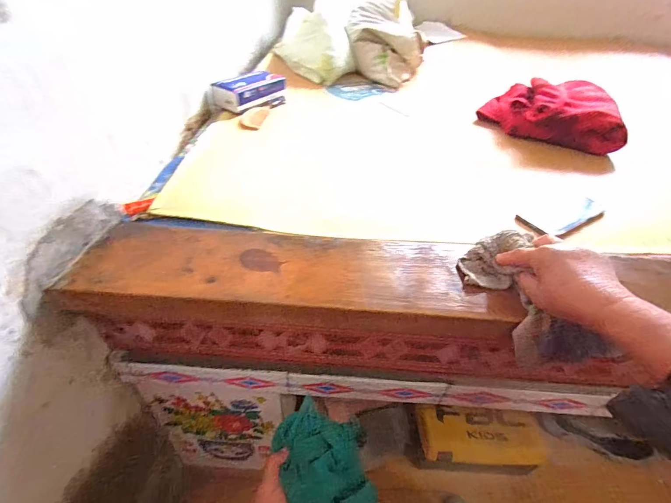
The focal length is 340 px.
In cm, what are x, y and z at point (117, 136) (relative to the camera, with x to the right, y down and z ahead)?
(-32.9, -17.4, 51.9)

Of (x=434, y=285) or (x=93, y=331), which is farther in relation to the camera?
(x=93, y=331)

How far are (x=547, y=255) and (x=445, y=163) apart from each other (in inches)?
21.55

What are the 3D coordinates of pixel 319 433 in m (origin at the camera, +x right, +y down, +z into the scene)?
(-0.020, 0.222, 0.422)

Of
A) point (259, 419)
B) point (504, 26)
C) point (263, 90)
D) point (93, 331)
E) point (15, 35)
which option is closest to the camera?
point (15, 35)

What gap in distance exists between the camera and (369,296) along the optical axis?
1.338 ft

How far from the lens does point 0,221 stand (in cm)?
34.2

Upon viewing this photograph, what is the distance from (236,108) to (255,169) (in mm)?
219

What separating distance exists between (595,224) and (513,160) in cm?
29.0

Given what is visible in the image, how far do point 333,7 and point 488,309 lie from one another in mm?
1294

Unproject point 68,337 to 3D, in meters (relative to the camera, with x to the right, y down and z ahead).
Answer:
(-0.340, 0.109, 0.439)

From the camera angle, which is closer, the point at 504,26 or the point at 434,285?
the point at 434,285

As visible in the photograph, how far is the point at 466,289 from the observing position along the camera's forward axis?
42.2 cm

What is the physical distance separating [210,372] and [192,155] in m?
0.404

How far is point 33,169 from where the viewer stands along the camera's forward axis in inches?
14.96

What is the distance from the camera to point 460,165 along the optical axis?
853mm

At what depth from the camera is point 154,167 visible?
620 millimetres

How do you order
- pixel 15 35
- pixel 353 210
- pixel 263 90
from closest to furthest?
1. pixel 15 35
2. pixel 353 210
3. pixel 263 90

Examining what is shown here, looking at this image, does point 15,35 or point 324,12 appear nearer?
point 15,35

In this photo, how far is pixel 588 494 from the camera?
32.41 inches

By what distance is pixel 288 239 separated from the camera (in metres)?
0.481

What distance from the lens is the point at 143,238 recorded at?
0.479 metres

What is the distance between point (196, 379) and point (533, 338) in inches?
18.69
